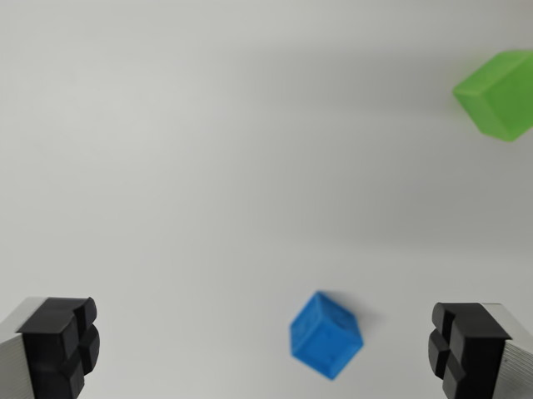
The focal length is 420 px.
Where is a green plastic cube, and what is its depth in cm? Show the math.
Position in the image: (495, 96)
Edges: (493, 58), (493, 136)
Apparent size = 136 − 58 = 78 px
Actual size ≈ 7.1 cm
Depth = focal length × actual size ÷ apparent size = 420 × 7.1 ÷ 78 = 38.2 cm
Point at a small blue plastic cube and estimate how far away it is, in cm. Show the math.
Position in the image: (326, 338)
Edges: (298, 316), (351, 357)
Apparent size = √((351 − 298)² + (357 − 316)²) = 67 px
Actual size ≈ 6.9 cm
Depth = focal length × actual size ÷ apparent size = 420 × 6.9 ÷ 67 = 43.3 cm
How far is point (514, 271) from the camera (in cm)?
45.7
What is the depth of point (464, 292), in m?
0.465
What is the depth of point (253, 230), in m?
0.446
